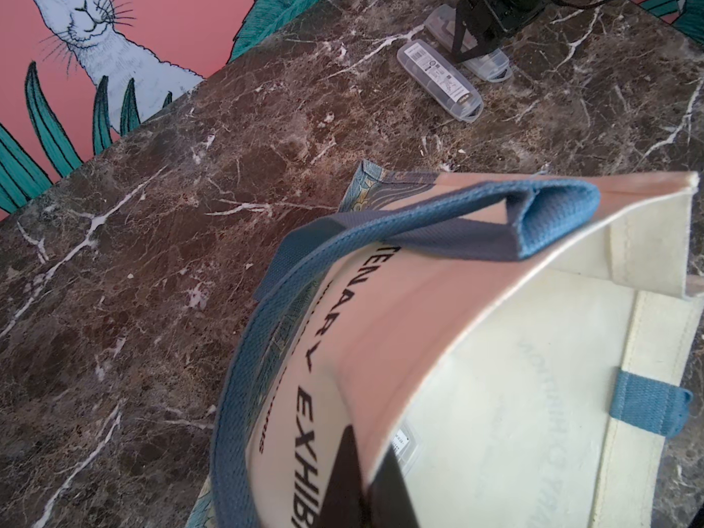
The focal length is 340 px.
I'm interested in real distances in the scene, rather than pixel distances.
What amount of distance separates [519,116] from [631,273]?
32.7cm

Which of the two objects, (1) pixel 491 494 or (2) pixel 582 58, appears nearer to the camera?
(1) pixel 491 494

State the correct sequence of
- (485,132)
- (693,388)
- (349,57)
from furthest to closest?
(349,57) → (485,132) → (693,388)

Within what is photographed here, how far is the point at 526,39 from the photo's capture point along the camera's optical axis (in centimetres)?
46.8

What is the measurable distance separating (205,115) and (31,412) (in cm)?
37.1

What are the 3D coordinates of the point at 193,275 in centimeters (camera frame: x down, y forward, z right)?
(1.1, 40.5, -18.2)

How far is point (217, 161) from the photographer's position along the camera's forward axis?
0.45 m

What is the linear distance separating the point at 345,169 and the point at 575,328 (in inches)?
11.94

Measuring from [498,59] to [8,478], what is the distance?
704 millimetres

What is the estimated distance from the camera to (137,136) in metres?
0.47

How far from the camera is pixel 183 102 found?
0.48 m

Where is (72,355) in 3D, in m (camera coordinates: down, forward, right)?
(0.092, 0.389, -0.301)

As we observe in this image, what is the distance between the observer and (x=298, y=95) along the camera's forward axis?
468 millimetres

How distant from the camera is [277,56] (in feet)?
1.61

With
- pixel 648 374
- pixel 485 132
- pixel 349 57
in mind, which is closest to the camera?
pixel 648 374

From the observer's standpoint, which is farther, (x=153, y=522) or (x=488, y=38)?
(x=488, y=38)

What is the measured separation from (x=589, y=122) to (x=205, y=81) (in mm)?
525

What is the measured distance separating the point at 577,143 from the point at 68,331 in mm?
635

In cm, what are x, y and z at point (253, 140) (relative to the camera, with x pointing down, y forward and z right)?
(-15.4, 45.3, -12.9)

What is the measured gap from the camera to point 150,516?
0.34 meters

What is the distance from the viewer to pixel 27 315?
40.6cm

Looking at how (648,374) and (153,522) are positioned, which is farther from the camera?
(153,522)

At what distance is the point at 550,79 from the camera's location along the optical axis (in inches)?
17.54
